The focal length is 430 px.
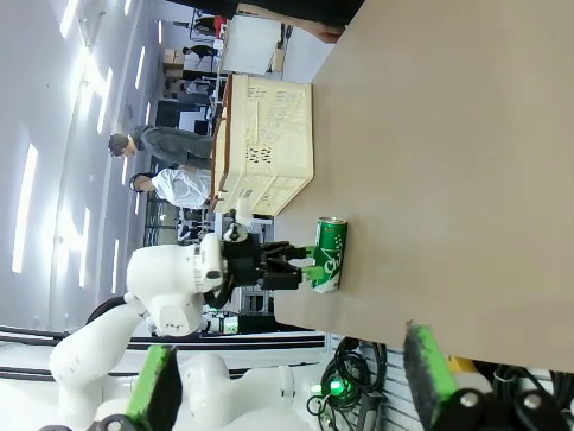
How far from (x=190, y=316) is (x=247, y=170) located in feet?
1.13

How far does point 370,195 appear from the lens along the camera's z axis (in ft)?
2.22

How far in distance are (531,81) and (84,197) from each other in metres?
5.42

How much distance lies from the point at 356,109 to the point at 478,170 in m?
0.36

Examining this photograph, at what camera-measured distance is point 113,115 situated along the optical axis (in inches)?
215.08

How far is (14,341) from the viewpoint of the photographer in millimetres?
1560

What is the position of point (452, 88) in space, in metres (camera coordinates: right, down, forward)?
(0.195, -0.151, 0.465)

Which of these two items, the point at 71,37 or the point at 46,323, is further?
the point at 71,37

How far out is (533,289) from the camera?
1.086 feet

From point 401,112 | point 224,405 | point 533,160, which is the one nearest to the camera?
point 533,160

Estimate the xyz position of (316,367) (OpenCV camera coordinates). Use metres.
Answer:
(0.078, 0.412, 1.110)

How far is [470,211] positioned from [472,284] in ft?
0.25

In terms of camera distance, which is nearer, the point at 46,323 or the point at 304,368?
the point at 304,368

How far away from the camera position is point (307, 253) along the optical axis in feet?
2.58

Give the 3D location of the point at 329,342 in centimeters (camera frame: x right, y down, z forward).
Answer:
(12.1, 36.8, 120.0)

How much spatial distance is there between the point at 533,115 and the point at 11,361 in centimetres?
206.2

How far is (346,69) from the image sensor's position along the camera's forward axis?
0.80m

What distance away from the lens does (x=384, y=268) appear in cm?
61.6

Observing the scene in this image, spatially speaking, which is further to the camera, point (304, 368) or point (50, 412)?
point (50, 412)

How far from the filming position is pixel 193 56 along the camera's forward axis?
585.5 cm

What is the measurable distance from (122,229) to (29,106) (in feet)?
9.74

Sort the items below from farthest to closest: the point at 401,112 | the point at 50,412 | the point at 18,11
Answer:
the point at 18,11, the point at 50,412, the point at 401,112

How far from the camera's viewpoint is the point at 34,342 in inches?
62.59
